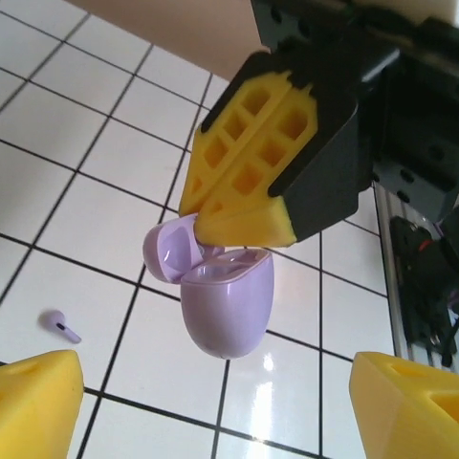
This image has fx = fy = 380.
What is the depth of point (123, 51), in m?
0.540
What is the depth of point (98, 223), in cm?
37.3
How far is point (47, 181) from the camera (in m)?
0.376
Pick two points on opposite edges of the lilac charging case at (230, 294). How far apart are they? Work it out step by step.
Real size ≈ 5.0 cm
Edges: (181, 218), (259, 340)
Apparent size = √((259 - 181)² + (340 - 218)²) = 145 px
